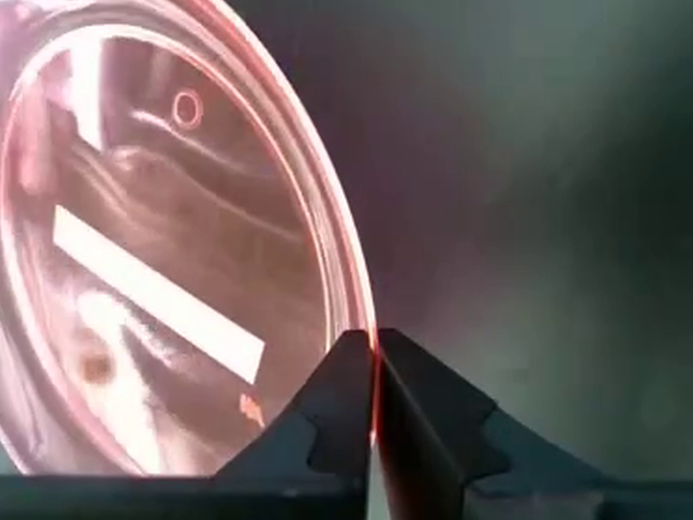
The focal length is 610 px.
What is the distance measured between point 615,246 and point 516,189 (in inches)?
1.04

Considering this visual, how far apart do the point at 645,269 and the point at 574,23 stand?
0.058 metres

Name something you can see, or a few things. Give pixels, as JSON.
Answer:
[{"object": "dish", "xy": [129, 310]}]

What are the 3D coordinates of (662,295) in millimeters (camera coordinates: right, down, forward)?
(73, 8, 143)

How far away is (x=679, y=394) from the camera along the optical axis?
148 mm

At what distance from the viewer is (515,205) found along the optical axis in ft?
0.504

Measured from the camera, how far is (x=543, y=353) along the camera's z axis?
0.527 ft

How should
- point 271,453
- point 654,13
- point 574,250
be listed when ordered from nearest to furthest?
point 271,453
point 654,13
point 574,250

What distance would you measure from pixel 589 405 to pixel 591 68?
8.3cm

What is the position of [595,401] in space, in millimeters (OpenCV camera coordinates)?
(63, 36, 158)

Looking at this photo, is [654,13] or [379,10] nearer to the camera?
[654,13]

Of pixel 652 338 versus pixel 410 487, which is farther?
pixel 652 338

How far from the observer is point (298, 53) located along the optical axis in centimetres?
16.6

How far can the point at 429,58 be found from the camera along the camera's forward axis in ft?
0.501

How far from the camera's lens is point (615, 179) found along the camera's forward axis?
0.141 metres

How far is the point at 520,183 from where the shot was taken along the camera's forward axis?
0.497 ft

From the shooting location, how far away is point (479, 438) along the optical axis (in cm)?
6.7

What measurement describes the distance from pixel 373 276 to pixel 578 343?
57 mm
